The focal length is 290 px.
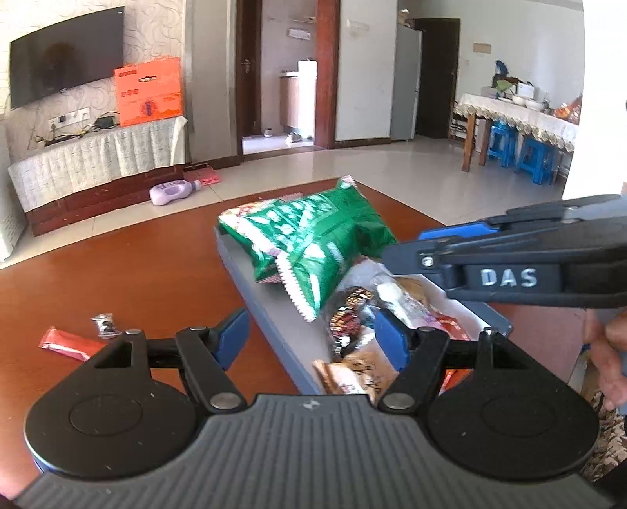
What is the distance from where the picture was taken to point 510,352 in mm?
71

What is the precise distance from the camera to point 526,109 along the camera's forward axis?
1.72m

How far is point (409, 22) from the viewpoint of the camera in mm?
2699

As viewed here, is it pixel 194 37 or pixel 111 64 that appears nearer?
pixel 111 64

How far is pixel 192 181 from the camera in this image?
1.76m

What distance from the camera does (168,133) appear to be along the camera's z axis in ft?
5.06

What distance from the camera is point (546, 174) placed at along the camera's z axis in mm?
2497

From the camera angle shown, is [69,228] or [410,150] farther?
[410,150]

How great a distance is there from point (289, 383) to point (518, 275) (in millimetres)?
190

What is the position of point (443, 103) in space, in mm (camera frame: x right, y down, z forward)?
(1976, -2138, 3786)

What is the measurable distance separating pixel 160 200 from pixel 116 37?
1.26m

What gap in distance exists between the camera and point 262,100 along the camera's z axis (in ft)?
11.18

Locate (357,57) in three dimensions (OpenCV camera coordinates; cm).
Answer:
(44.3, -186.3, 248.3)

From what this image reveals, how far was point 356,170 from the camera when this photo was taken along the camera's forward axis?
87.01 inches

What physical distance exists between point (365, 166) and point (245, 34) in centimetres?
236.6

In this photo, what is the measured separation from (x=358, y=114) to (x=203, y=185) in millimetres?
1819

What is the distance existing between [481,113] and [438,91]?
211.0 centimetres

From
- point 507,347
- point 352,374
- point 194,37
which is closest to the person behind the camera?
point 507,347

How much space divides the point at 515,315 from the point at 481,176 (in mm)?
2554

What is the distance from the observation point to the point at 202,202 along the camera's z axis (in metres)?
1.64

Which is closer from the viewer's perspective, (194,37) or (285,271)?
(285,271)

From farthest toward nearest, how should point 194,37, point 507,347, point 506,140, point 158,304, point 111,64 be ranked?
point 506,140, point 194,37, point 111,64, point 158,304, point 507,347

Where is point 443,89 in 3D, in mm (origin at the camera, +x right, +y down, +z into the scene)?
(1990, -2349, 3704)
